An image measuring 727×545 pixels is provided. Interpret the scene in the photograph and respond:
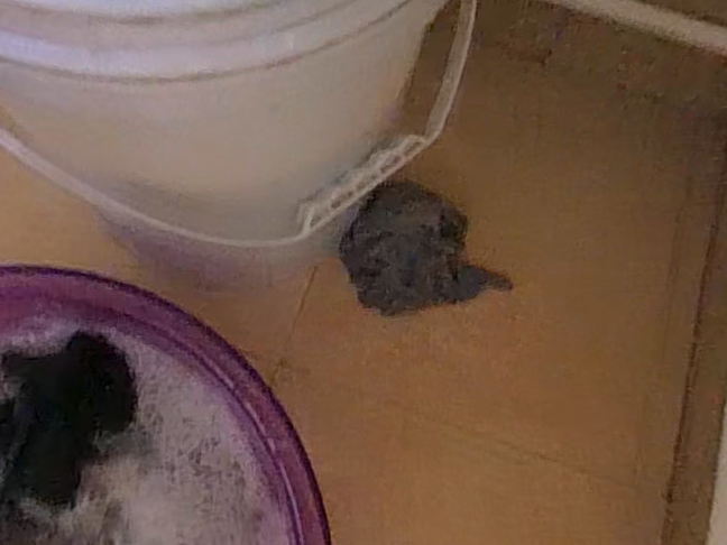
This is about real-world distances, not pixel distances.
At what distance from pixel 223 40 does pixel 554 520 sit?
1.398ft

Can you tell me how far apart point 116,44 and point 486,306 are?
1.298ft

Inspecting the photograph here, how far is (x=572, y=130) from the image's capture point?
606 mm

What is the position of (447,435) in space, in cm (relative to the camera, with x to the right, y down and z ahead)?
(6.6, 13.0, 53.1)

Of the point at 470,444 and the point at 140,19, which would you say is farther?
the point at 470,444

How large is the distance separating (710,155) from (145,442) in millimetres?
502

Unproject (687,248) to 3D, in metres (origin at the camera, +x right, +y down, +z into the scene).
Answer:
(0.281, -0.021, 0.581)

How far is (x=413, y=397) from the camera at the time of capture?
0.543m

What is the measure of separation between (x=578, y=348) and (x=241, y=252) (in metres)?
0.296

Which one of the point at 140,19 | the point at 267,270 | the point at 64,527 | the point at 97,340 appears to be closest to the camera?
the point at 140,19

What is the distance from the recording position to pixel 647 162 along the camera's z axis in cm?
59.1

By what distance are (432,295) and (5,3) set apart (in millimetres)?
384

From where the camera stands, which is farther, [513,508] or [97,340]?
[513,508]

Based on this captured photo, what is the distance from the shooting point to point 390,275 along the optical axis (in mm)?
542

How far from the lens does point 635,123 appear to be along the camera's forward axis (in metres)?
0.587

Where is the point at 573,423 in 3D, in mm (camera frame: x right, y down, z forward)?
(169, 122, 539)

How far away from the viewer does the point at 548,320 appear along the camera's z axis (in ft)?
1.872

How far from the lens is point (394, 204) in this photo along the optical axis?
53.2 centimetres

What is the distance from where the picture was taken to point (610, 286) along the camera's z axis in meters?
0.587

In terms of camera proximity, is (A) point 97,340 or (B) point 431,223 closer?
(A) point 97,340

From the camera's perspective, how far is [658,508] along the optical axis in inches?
20.19

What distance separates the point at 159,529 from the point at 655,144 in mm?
499

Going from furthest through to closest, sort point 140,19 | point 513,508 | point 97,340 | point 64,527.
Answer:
point 513,508
point 97,340
point 64,527
point 140,19
